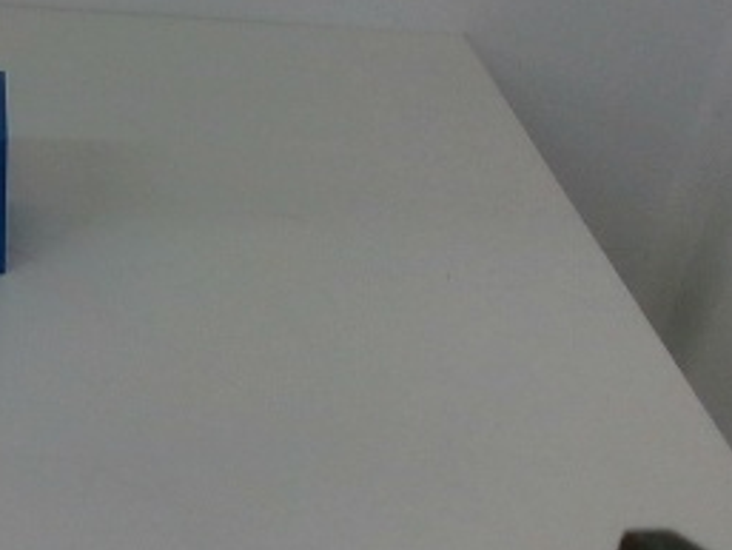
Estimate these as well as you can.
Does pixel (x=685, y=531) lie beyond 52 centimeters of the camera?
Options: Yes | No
No
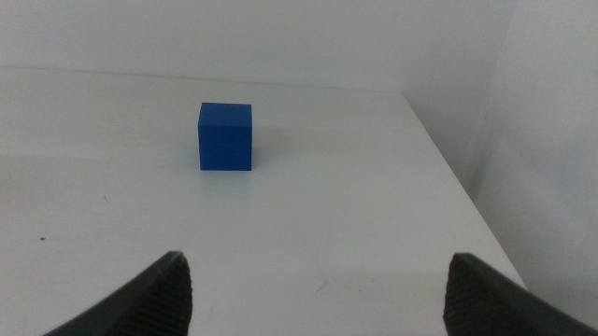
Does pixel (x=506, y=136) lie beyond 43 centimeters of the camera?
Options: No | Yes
Yes
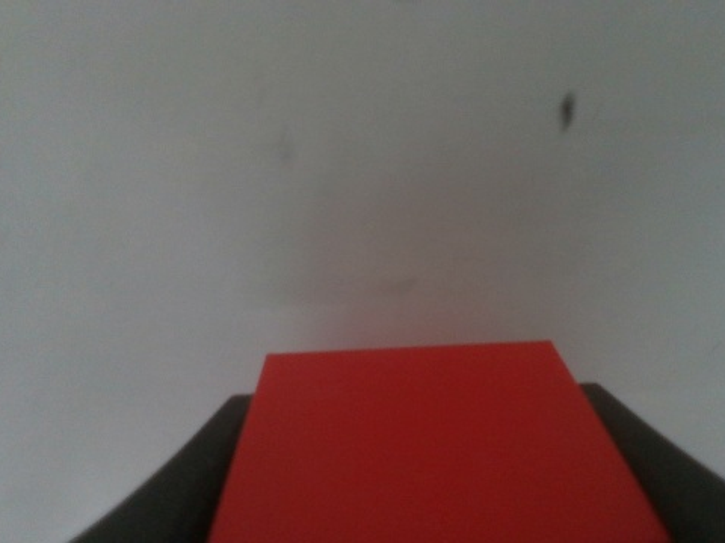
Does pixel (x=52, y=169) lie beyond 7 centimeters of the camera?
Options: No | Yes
Yes
